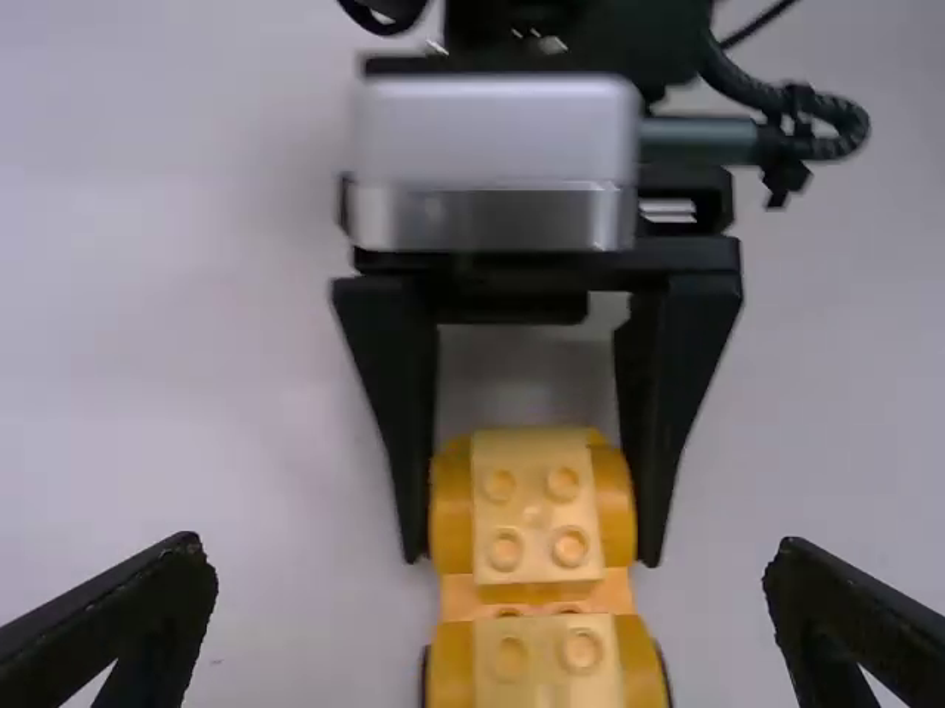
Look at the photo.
gripper axis vs the yellow vehicle: inside 0.014m? Answer: no
